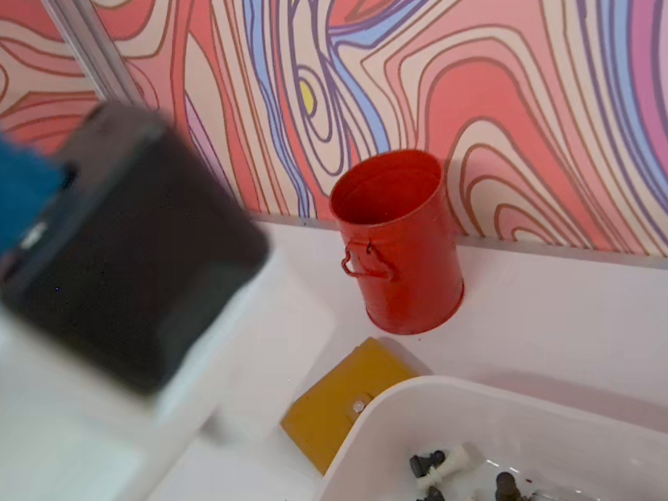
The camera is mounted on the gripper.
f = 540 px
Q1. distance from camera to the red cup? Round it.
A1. 49 cm.

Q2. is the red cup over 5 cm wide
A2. Yep.

